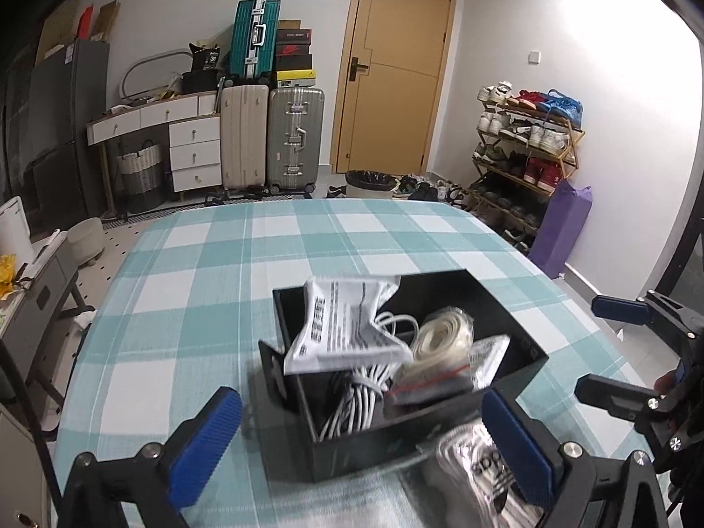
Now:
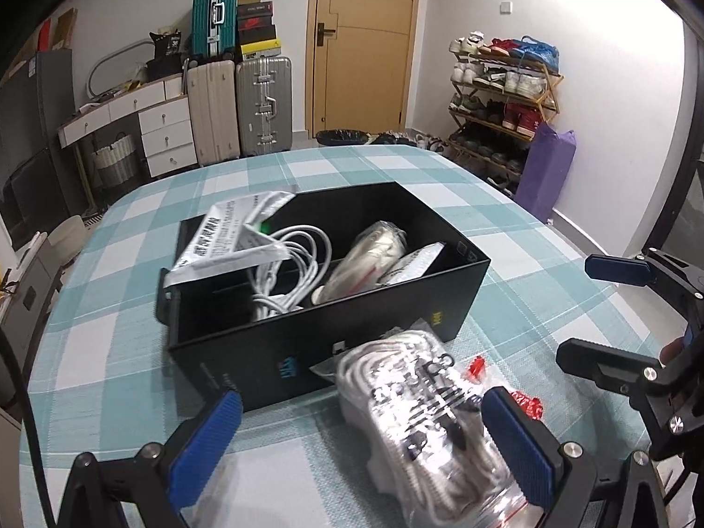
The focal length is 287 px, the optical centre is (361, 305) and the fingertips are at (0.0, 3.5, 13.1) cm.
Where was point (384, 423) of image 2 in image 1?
[478, 490]
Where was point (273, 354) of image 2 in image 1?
[388, 437]
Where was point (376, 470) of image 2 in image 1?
[456, 522]
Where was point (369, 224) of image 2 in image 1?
[439, 306]
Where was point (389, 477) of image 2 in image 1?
[474, 527]
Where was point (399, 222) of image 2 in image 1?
[466, 307]
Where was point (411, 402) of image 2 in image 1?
[495, 473]
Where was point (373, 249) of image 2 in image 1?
[455, 339]
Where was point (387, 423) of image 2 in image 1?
[480, 489]
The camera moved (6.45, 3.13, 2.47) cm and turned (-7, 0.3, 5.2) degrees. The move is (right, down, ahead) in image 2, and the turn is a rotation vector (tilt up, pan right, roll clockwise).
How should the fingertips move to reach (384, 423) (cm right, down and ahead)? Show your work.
In image 1: (478, 490)
Lens distortion: too large to triangulate
Depth: about 11.6 cm
Right of the camera: about 1.0 cm
Down from the camera: about 5.1 cm
From the fingertips = (right, down, depth) - fingertips = (1.0, 5.1, 11.6) - (0.0, 3.5, 13.1) = (1.0, 1.6, -1.5) cm
Between the fingers? maybe
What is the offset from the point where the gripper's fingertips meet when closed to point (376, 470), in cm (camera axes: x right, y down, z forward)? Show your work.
In image 1: (456, 522)
Lens distortion: too large to triangulate
Depth: about 13.0 cm
Right of the camera: about 0.8 cm
Down from the camera: about 8.5 cm
From the fingertips = (right, down, depth) - fingertips = (0.8, 8.5, 13.0) - (0.0, 3.5, 13.1) = (0.8, 5.0, -0.1) cm
Between the fingers? no
